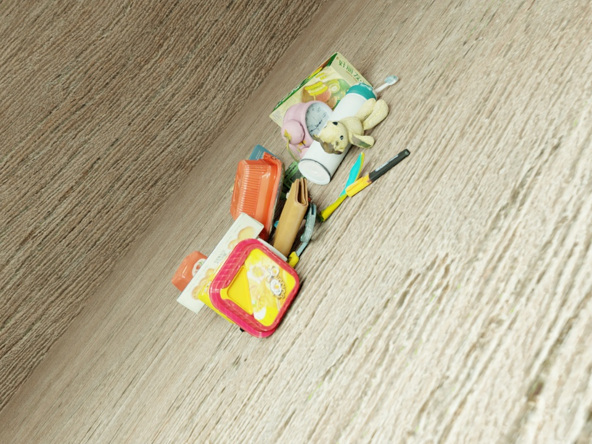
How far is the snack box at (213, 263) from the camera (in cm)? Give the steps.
Opposite edges: (254, 219), (186, 307)
True size across the view ≈ 19.4 cm
Apparent size = √((254 − 186)² + (307 − 219)²) = 111 px
Focal length ≈ 570 px
Depth = focal length × true size ÷ apparent size = 570 × 19.4 ÷ 111 = 99.6 cm
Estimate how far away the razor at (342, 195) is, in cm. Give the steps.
Opposite edges: (365, 154), (318, 221)
True size across the view ≈ 13.2 cm
Apparent size = √((365 − 318)² + (221 − 154)²) = 82 px
Depth = focal length × true size ÷ apparent size = 570 × 13.2 ÷ 82 = 91.8 cm
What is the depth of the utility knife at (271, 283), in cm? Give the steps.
Opposite edges: (259, 247), (272, 332)
True size across the view ≈ 13.6 cm
Apparent size = √((272 − 259)² + (332 − 247)²) = 86 px
Depth = focal length × true size ÷ apparent size = 570 × 13.6 ÷ 86 = 90.1 cm
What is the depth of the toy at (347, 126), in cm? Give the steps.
Opposite edges: (315, 141), (386, 103)
True size across the view ≈ 14.2 cm
Apparent size = √((386 − 315)² + (141 − 103)²) = 81 px
Depth = focal length × true size ÷ apparent size = 570 × 14.2 ÷ 81 = 99.9 cm
